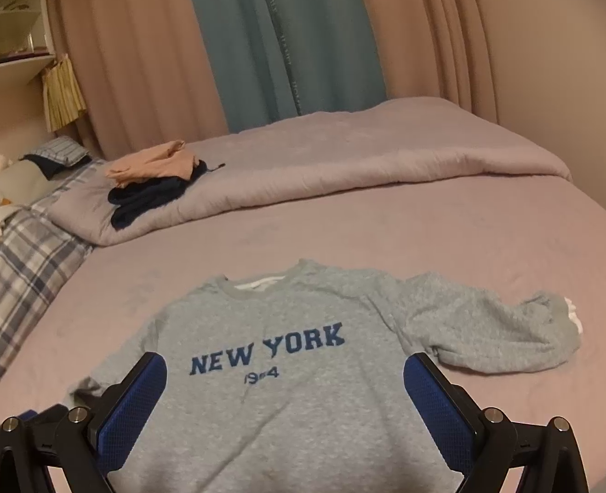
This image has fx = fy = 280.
What's the distance between pixel x=474, y=356 and pixel x=340, y=416?
(a) 601 mm
(b) 246 mm
(c) 157 mm
(d) 384 mm

(c) 157 mm

What depth would a depth sensor at the camera report for pixel x=400, y=124?
(a) 4368 mm
(b) 1558 mm
(c) 930 mm
(d) 2608 mm

(c) 930 mm

Which is the more faraway one, pixel x=340, y=416 or pixel x=430, y=208?
(a) pixel x=340, y=416
(b) pixel x=430, y=208

(b) pixel x=430, y=208

How far off is pixel x=474, y=356 from whoever took this picture?
(a) 248 mm
(b) 1954 mm
(c) 494 mm
(d) 982 mm

(a) 248 mm

Measure how far pixel x=261, y=353 and pixel x=307, y=455 are from each other.
(a) 148 mm
(b) 97 mm

(a) 148 mm

